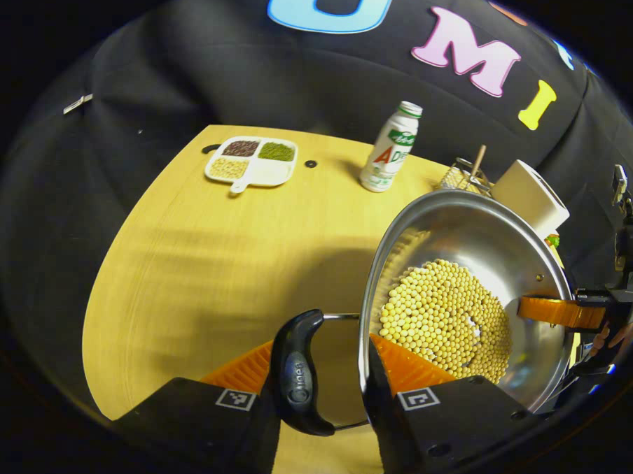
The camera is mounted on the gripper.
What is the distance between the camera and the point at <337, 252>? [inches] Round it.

12 in

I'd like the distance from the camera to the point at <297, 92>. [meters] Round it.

0.45 m

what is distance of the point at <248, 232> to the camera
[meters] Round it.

0.30 m

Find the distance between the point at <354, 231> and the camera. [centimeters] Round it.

34 cm

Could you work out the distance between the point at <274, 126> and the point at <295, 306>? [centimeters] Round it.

52 cm

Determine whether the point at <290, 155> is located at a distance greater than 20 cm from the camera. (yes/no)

yes

